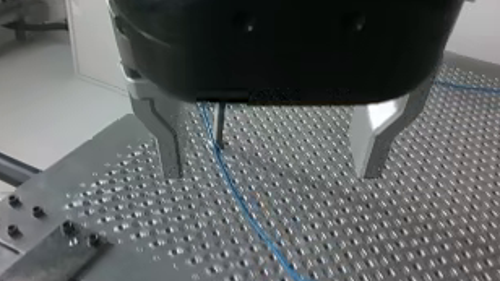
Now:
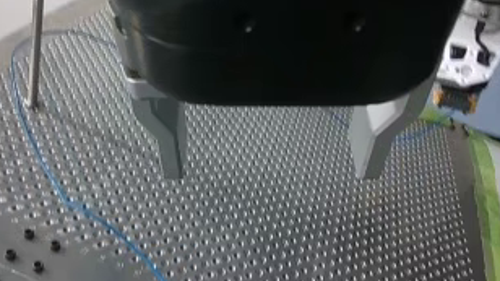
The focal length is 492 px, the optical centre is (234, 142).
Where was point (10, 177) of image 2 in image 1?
[203, 231]
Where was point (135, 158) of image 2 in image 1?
[339, 201]
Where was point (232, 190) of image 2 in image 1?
[474, 240]
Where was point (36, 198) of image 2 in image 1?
[235, 256]
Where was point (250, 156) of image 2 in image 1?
[485, 191]
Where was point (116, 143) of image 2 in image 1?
[313, 183]
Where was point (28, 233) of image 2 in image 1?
out of view
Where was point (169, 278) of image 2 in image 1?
out of view
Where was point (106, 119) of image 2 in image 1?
[296, 154]
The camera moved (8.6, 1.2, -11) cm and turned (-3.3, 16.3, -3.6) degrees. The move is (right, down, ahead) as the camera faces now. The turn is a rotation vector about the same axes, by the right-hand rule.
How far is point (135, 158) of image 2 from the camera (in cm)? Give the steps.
Match in image 1: (339, 201)
Lens distortion: small
Without the rotation = (339, 201) rotated by (3.3, -16.3, 3.6) degrees = (194, 173)
Disparity in x = 194 - 135 = 59 px
Pixels from centre = 194 - 234 = -40 px
Depth = (focal length · move right - pixels from centre · move ahead) / disparity = (492 · 8.6 - (-40) · (-11)) / 59 = (4231.2 - 440) / 59 = 3791.2 / 59 = 64.3 cm
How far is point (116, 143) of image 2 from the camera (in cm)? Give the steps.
Match in image 1: (313, 183)
Lens distortion: small
Without the rotation = (313, 183) rotated by (3.3, -16.3, 3.6) degrees = (170, 155)
Disparity in x = 170 - 116 = 54 px
Pixels from centre = 170 - 234 = -64 px
Depth = (focal length · move right - pixels from centre · move ahead) / disparity = (492 · 8.6 - (-64) · (-11)) / 54 = (4231.2 - 704) / 54 = 3527.2 / 54 = 65.3 cm
